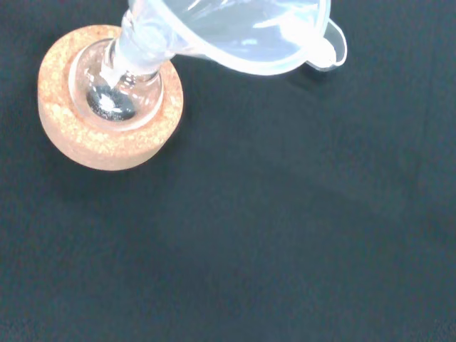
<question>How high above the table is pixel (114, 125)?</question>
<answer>Relative to the table, the height of pixel (114, 125) is 3.1 cm.</answer>
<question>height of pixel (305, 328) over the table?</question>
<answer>Relative to the table, the height of pixel (305, 328) is 0.0 cm.</answer>
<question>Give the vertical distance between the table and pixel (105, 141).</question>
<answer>Measured up from the table, pixel (105, 141) is at 3.1 cm.</answer>
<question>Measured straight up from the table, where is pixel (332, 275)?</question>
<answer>Pixel (332, 275) is 0.0 cm above the table.</answer>
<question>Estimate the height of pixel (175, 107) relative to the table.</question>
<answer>Relative to the table, the height of pixel (175, 107) is 3.1 cm.</answer>
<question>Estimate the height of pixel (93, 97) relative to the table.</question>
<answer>Pixel (93, 97) is 3.4 cm above the table.</answer>
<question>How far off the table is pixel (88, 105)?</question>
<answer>Pixel (88, 105) is 3.1 cm above the table.</answer>
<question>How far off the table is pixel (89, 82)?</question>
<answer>Measured up from the table, pixel (89, 82) is at 3.7 cm.</answer>
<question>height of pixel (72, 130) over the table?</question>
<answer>Pixel (72, 130) is 3.0 cm above the table.</answer>
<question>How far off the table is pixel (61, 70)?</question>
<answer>Relative to the table, the height of pixel (61, 70) is 3.1 cm.</answer>
